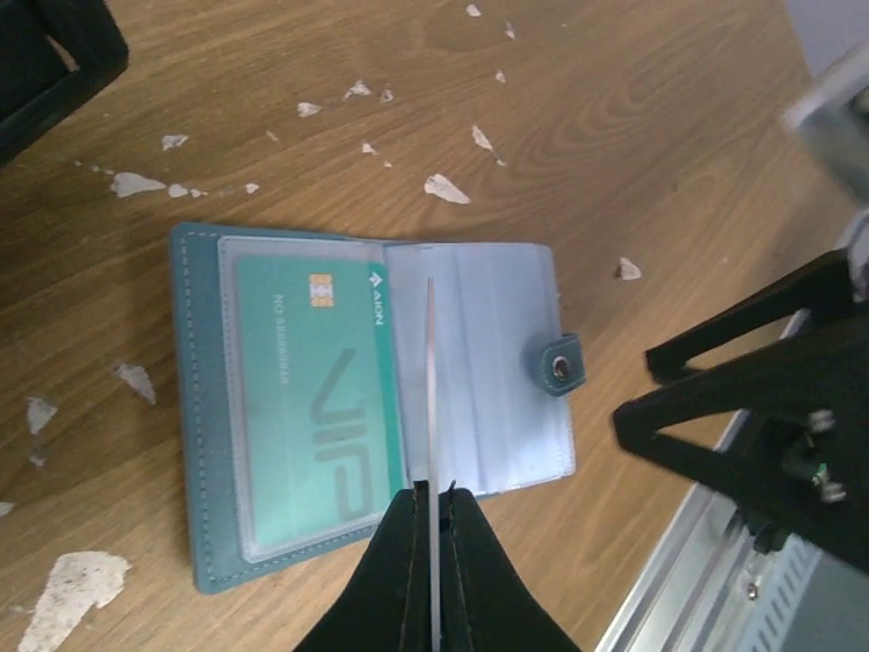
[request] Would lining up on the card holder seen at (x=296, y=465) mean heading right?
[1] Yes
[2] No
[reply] 2
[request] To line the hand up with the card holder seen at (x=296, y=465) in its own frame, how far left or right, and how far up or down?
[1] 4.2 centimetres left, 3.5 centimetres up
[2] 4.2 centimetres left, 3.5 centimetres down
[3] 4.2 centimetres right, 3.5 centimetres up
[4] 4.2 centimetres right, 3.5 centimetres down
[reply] 2
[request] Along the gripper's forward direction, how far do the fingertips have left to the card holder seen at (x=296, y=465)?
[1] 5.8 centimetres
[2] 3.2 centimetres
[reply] 1
